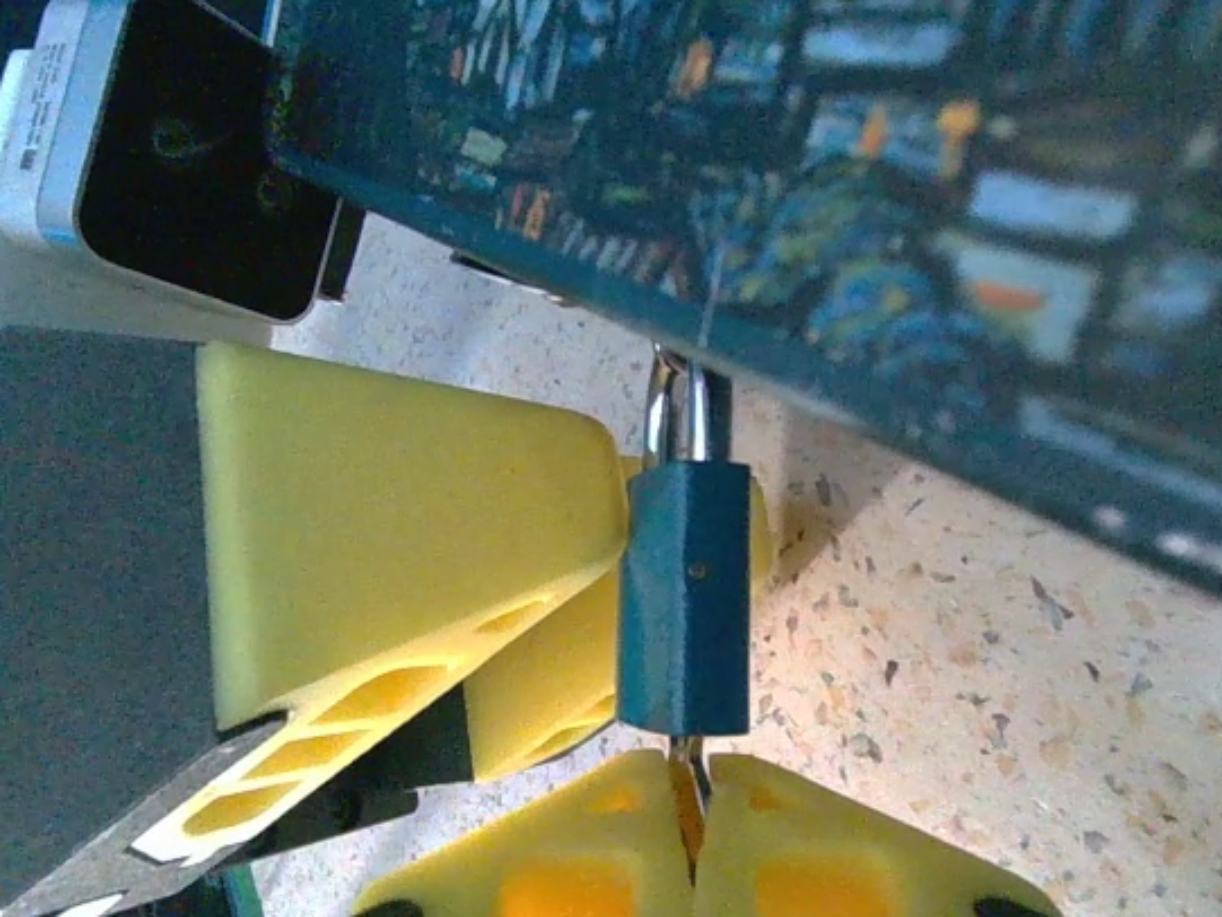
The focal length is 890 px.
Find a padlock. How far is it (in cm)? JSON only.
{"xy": [685, 601], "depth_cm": 7.6}
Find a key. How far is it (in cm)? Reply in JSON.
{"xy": [685, 778], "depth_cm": 8.3}
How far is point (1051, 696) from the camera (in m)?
0.106
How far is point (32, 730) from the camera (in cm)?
8.1
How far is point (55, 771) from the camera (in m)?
0.078
